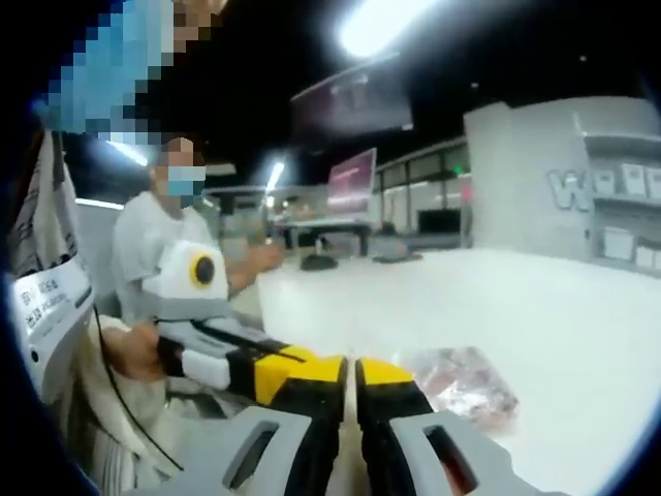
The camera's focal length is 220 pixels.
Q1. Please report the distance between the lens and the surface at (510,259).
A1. around 68.0 cm

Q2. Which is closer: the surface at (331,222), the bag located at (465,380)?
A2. the bag located at (465,380)

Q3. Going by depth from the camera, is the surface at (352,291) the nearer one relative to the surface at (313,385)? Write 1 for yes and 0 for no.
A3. 0

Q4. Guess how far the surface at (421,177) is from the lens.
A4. around 423.4 cm

